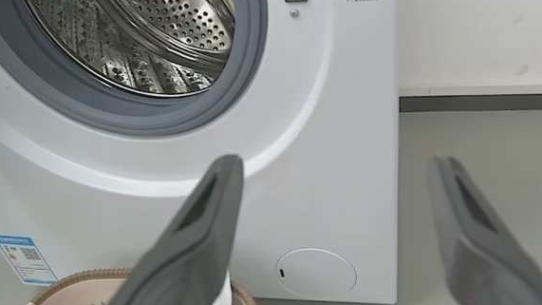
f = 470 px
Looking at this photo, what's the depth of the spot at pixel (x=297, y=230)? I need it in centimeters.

About 61.5 cm.

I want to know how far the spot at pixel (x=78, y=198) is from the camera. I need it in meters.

About 0.662 m.

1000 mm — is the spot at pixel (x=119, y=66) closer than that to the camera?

Yes.

